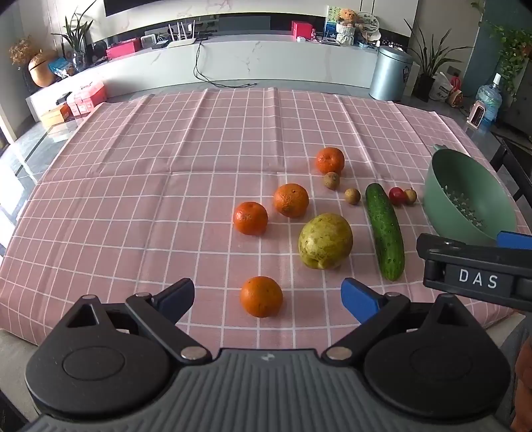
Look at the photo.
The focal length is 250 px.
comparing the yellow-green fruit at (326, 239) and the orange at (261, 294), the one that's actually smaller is the orange.
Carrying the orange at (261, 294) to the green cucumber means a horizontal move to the right in the frame.
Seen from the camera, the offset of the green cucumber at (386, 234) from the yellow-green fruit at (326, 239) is 0.091 meters right, 0.002 meters up and 0.036 meters forward.
